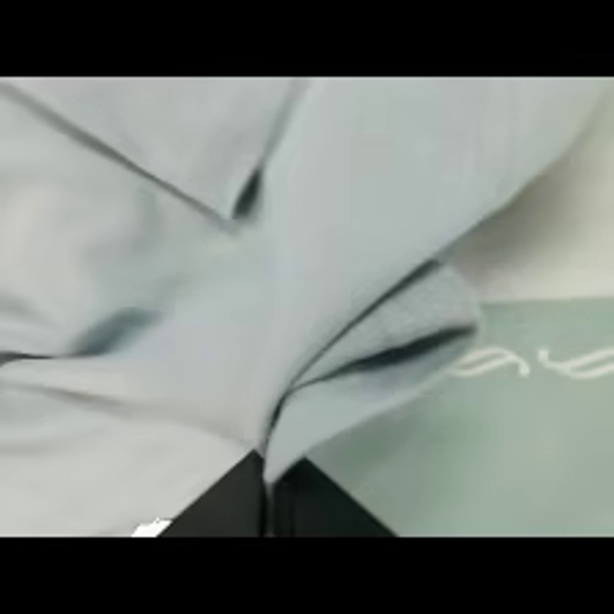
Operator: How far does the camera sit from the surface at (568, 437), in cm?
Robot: ~20.9 cm
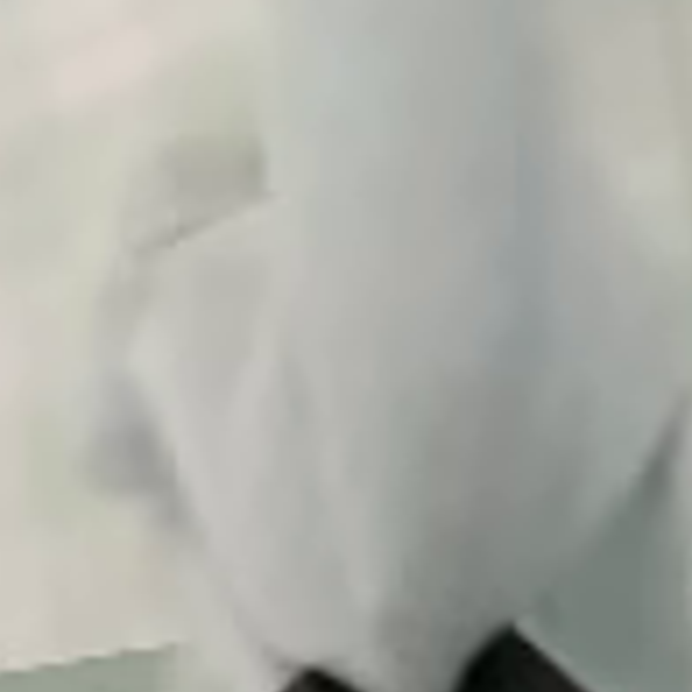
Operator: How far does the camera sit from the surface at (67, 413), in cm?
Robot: ~46.0 cm
